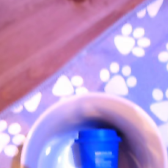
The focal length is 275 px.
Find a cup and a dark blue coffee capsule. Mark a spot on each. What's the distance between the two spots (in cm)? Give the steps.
Cup: at (33, 142), depth ~ 15.8 cm
Dark blue coffee capsule: at (98, 159), depth ~ 19.4 cm
Difference in the image plane ~ 4.0 cm
Depth difference = 19.4 - 15.8 = 3.6 cm
Total distance = sqrt(difference in the image plane**2 + depth difference**2) = sqrt(4.0**2 + 3.6**2) = 5.4 cm
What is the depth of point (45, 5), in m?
0.266
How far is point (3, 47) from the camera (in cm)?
25.5
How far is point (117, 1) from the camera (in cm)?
26.9
